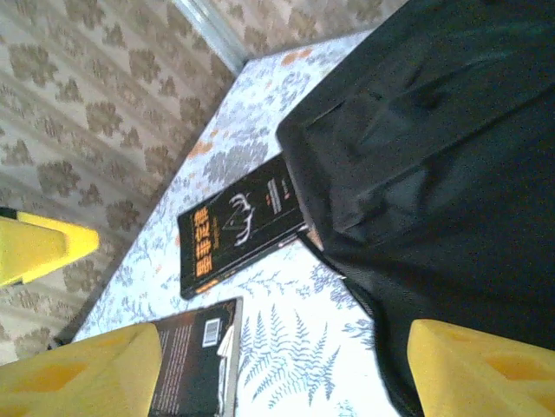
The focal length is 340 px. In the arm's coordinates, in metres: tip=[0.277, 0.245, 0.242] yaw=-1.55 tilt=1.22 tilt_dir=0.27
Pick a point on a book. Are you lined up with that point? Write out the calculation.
Book: at (253, 217)
Spot straight below the gripper: (399, 396)
Gap right in the image ≈ -0.179 m
Gap up in the image ≈ 0.258 m
Image right, in the arm's axes = (cos(yaw), sin(yaw)) = (cos(-1.55), sin(-1.55)) = (0.021, -1.000)
Image up, in the arm's axes = (-sin(yaw), cos(yaw)) = (1.000, 0.021)
Move = gap right · image right + gap up · image up = -0.179 · (0.021, -1.000) + 0.258 · (1.000, 0.021) = (0.254, 0.184) m
Goal = tip + move = (0.277, 0.245) + (0.254, 0.184) = (0.531, 0.429) m
Distance to move = √(0.254² + 0.184²) = 0.314 m
Lined up (within 0.02 m)? 0.314 ≥ 0.02, so no
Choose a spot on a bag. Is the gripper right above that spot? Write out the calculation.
Bag: at (419, 148)
Spot straight below the gripper: (399, 396)
Gap right in the image ≈ 0.048 m
Gap up in the image ≈ 0.146 m
Image right, in the arm's axes = (cos(yaw), sin(yaw)) = (cos(-1.55), sin(-1.55)) = (0.021, -1.000)
Image up, in the arm's axes = (-sin(yaw), cos(yaw)) = (1.000, 0.021)
Move = gap right · image right + gap up · image up = 0.048 · (0.021, -1.000) + 0.146 · (1.000, 0.021) = (0.147, -0.045) m
Goal = tip + move = (0.277, 0.245) + (0.147, -0.045) = (0.424, 0.200) m
Distance to move = √(0.147² + (-0.045)²) = 0.154 m
Lined up (within 0.02 m)? 0.154 ≥ 0.02, so no
